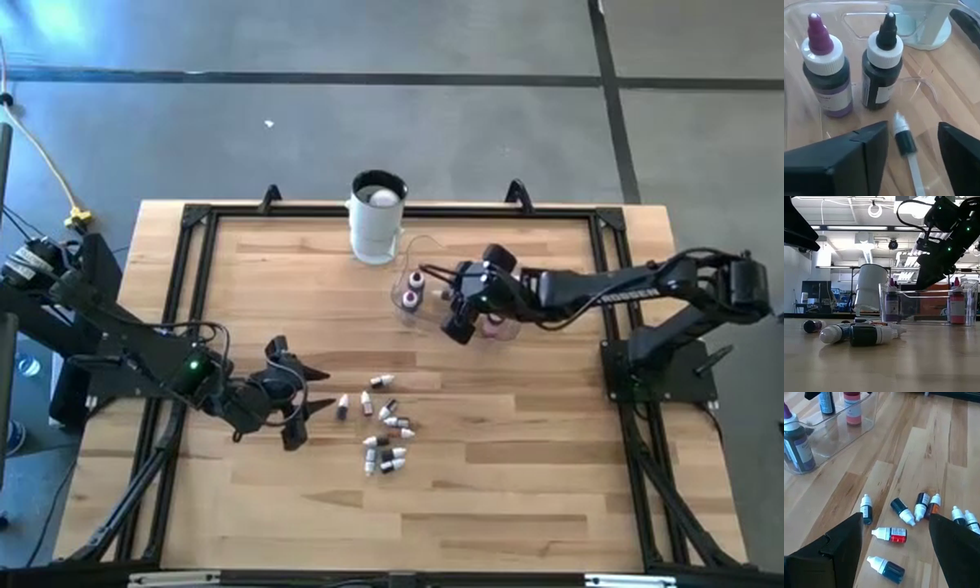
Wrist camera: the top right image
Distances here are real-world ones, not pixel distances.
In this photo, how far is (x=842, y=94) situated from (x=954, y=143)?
4.18 inches

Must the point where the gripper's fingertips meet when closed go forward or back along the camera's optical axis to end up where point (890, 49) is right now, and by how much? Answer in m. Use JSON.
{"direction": "forward", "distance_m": 0.024}

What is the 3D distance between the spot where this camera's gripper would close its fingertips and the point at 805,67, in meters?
0.093

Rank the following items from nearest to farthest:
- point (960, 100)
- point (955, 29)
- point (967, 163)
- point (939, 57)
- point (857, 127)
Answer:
point (967, 163) → point (857, 127) → point (960, 100) → point (939, 57) → point (955, 29)

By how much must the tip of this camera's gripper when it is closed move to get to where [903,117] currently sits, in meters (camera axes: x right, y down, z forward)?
(0.007, 0.005, 0.110)

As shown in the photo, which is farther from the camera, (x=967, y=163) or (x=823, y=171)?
(x=967, y=163)

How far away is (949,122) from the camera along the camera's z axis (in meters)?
0.221

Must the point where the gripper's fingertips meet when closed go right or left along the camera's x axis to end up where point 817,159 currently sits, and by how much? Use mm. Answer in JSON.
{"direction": "left", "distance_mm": 39}

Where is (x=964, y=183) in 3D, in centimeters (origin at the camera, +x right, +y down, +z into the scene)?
(3.4, 3.6, 7.0)

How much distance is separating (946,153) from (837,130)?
14.3 centimetres

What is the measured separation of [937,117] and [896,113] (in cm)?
5.5

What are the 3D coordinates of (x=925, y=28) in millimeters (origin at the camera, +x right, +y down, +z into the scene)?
(60, -94, 234)

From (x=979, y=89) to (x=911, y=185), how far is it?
169mm

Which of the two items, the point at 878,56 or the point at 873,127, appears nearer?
the point at 873,127

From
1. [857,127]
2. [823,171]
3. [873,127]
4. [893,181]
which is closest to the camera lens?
[823,171]

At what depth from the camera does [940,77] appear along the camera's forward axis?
9.93 inches

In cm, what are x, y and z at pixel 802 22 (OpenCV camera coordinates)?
(-11.4, -10.9, 26.6)

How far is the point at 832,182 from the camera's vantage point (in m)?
0.038

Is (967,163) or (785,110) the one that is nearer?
(967,163)

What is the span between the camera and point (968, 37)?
0.963 ft

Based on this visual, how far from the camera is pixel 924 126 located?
0.216 meters

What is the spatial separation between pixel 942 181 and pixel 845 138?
16.3 cm

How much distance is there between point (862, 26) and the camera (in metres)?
0.278

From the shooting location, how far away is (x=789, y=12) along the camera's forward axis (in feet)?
0.890

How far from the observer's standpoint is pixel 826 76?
0.132 metres

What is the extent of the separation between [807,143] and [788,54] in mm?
121

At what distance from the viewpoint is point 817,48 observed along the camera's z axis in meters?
0.119
